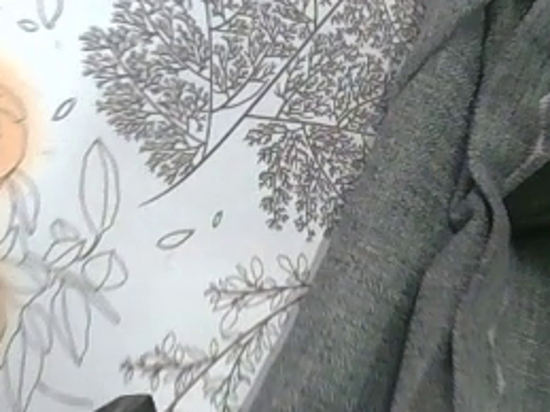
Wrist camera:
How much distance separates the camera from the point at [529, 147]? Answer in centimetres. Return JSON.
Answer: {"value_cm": 21.8}
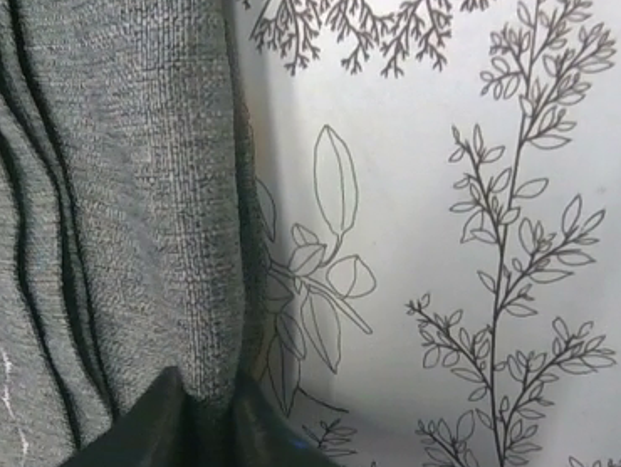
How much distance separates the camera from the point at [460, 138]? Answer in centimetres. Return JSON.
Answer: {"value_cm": 11.9}
